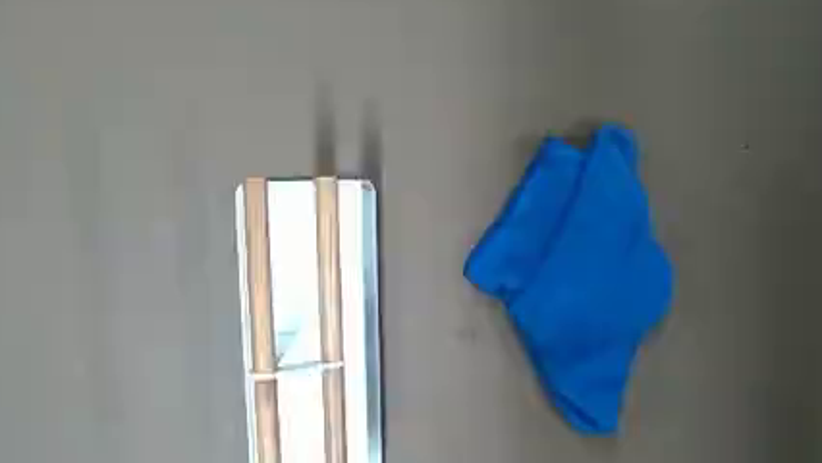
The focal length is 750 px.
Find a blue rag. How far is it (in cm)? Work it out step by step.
Pixel: (570, 257)
Edge pixels: (532, 364), (630, 135)
Span in the image = √((630 - 532)² + (364 - 135)²) = 249 px
Real span ≈ 18.8 cm
Depth = focal length × real span / span in the image = 750 × 18.8 / 249 = 56.6 cm
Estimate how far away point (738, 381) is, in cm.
59.7
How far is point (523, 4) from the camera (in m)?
0.554
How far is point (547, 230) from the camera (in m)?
0.572
